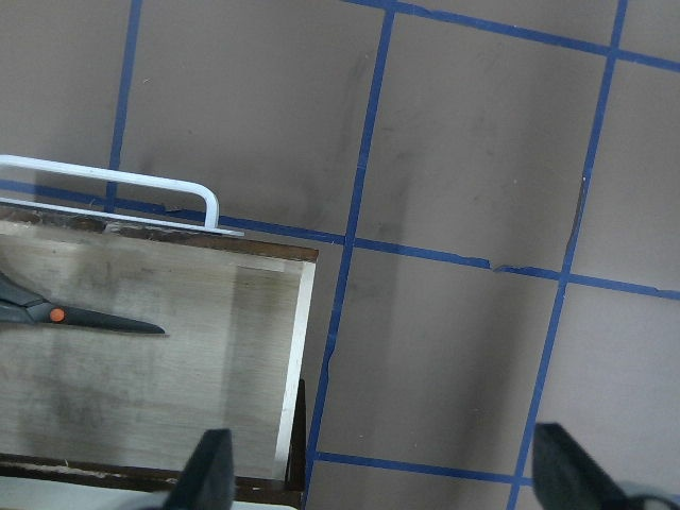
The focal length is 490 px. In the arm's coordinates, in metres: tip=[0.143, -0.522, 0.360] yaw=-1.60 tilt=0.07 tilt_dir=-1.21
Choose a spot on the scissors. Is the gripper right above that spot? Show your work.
Scissors: at (24, 307)
Going straight down, the gripper lands at: (333, 287)
Error right in the picture ≈ -0.243 m
Error up in the picture ≈ 0.008 m (measured parallel to the ground, though from here the point appears below the landing spot)
Picture right, in the arm's axes = (cos(yaw), sin(yaw)) = (cos(-1.60), sin(-1.60)) = (-0.029, -1.000)
Picture up, in the arm's axes = (-sin(yaw), cos(yaw)) = (1.000, -0.029)
Move = error right × picture right + error up × picture up = -0.243 × (-0.029, -1.000) + 0.008 × (1.000, -0.029) = (0.015, 0.243) m
New position = tip + move = (0.143, -0.522) + (0.015, 0.243) = (0.158, -0.279) m
Distance to move = √(0.015² + 0.243²) = 0.243 m
Lined up (within 0.02 m)? 0.243 ≥ 0.02, so no
